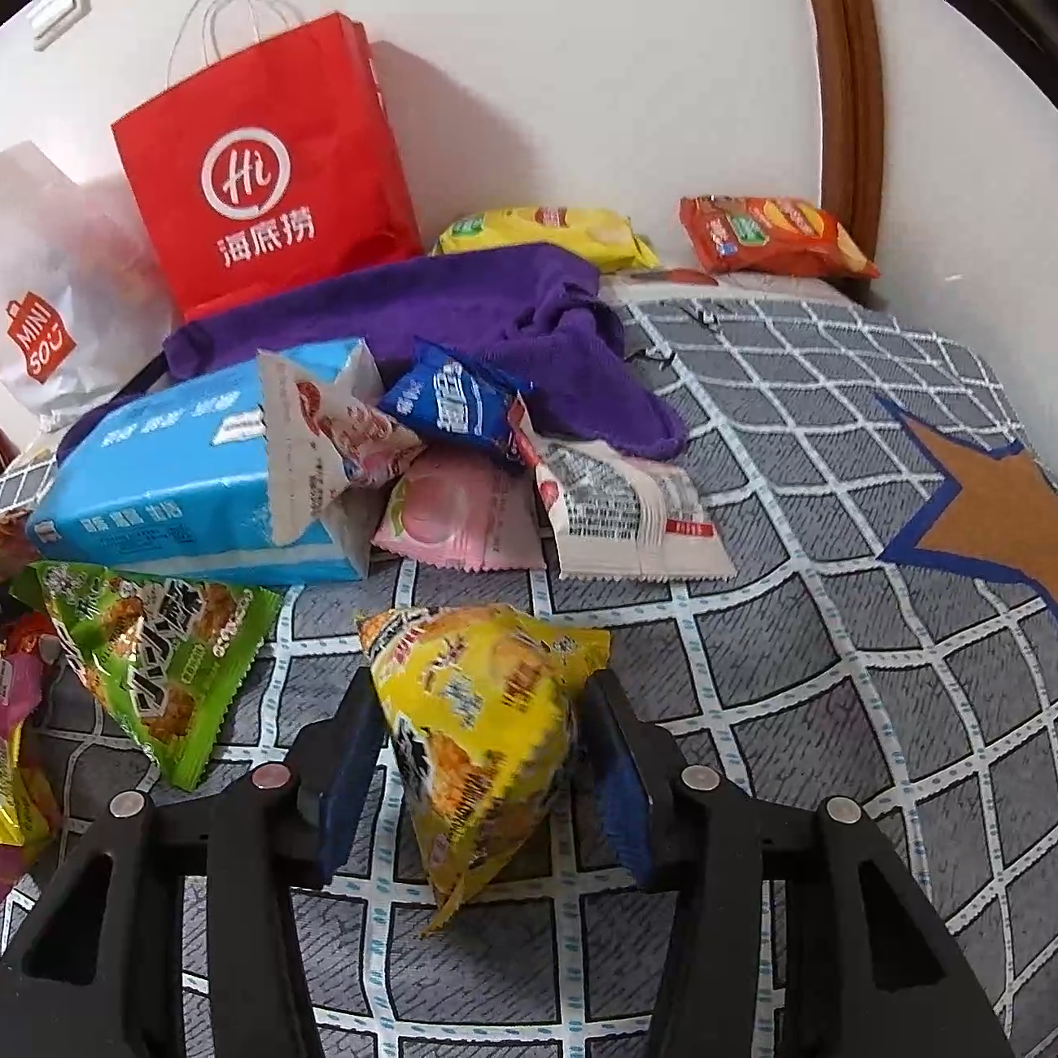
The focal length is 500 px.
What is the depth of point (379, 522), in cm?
17.6
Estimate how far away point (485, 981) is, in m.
0.080
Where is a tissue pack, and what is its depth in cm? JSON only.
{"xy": [176, 478], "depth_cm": 13.7}
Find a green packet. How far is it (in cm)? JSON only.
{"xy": [158, 649], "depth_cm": 12.9}
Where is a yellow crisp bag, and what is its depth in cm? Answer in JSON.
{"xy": [539, 233], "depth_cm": 35.0}
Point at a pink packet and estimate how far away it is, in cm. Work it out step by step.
Location: (451, 521)
Edges: (394, 490), (538, 536)
Size in pixels = sqrt((538 - 394)**2 + (536 - 490)**2) = 151 px
Physical size ~ 4.9 cm
Distance = focal length * physical size / size in pixels = 500 * 4.9 / 151 = 16.2 cm
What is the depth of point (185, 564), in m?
0.160
